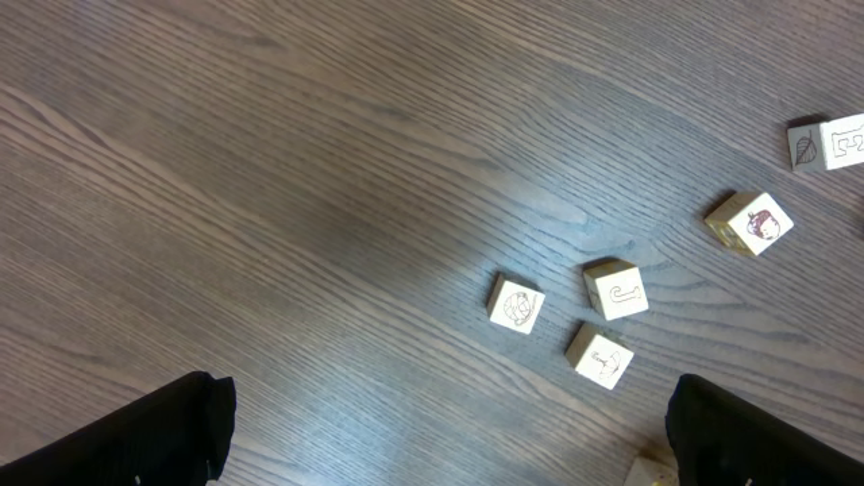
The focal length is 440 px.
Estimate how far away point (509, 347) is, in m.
0.329
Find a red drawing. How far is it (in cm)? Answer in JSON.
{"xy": [763, 227], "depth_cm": 28.0}
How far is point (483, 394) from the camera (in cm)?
33.5
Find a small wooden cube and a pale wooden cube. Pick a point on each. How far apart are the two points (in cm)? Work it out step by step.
Small wooden cube: at (515, 304), depth ≈ 29.5 cm
Pale wooden cube: at (598, 357), depth ≈ 29.7 cm
Gap across the image ≈ 6.8 cm
Depth gap = 29.7 - 29.5 = 0.2 cm
Distance = sqrt(gap across the image^2 + depth gap^2) = sqrt(6.8^2 + 0.2^2) = 6.8 cm
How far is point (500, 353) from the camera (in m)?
0.330
